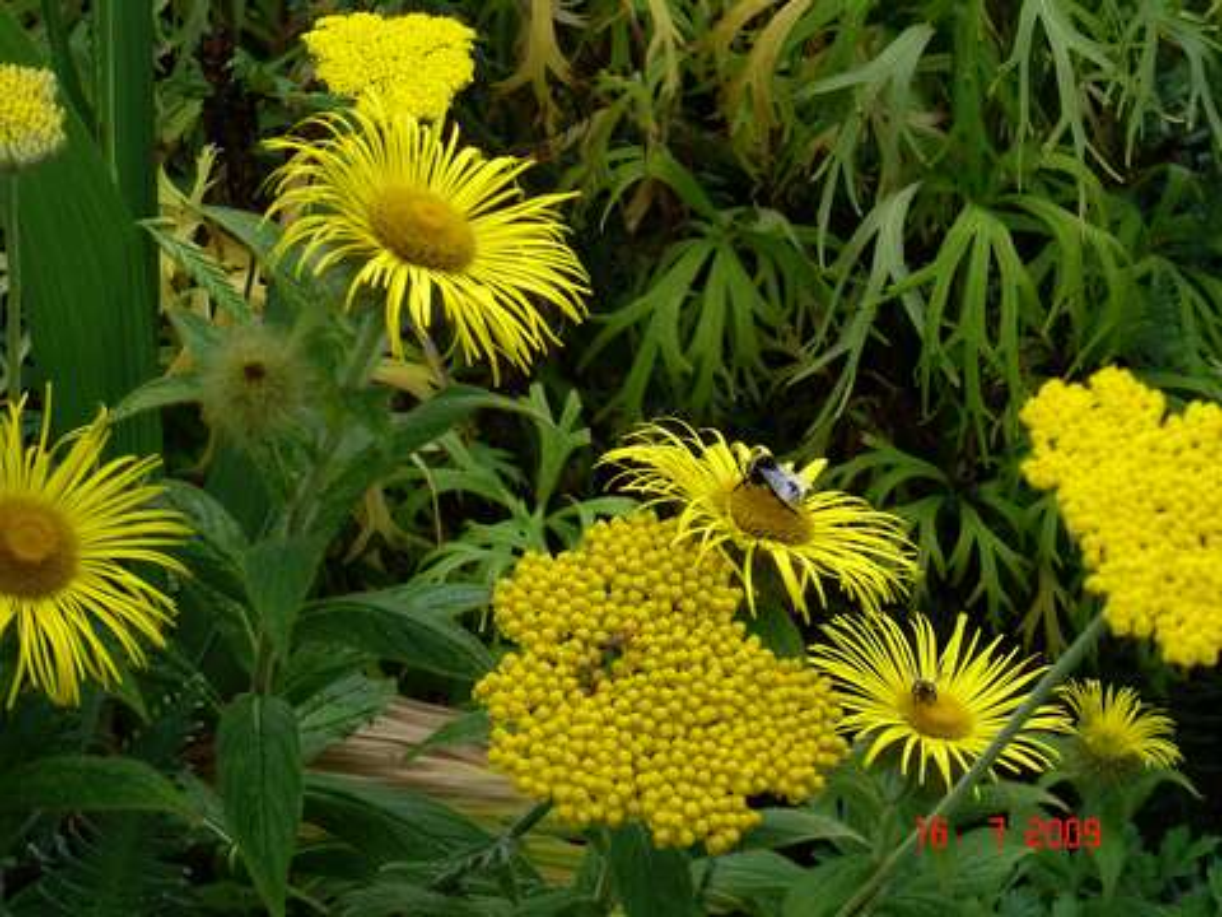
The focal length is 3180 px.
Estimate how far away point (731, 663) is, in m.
0.747
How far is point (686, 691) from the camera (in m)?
0.739
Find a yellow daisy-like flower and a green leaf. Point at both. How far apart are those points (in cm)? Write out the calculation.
Yellow daisy-like flower: at (431, 230), depth ≈ 77.6 cm
Green leaf: at (403, 627), depth ≈ 82.4 cm
Gap across the image ≈ 10.0 cm
Depth gap = 82.4 - 77.6 = 4.8 cm
Distance = √(gap across the image² + depth gap²) = √(10.0² + 4.8²) = 11.1 cm
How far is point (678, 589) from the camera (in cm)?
75.5
